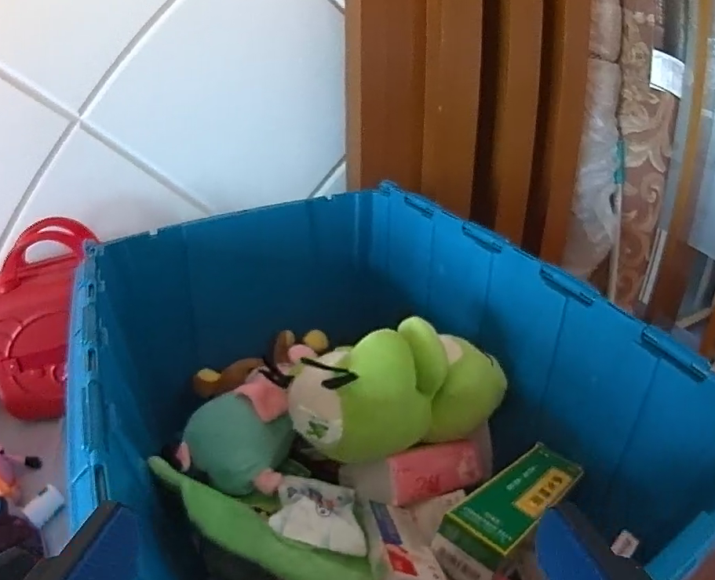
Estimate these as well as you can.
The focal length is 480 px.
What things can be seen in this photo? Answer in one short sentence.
A blue bin holds plush toys, a green and yellow box and other small items, with a red case with handles beside it and wooden slats behind.

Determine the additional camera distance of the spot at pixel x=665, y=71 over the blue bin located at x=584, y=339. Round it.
48cm.

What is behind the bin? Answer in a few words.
A white tiled wall and brown wooden slats.

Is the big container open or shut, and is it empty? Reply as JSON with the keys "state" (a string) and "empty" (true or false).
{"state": "open", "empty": false}

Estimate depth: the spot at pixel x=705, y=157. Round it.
102cm.

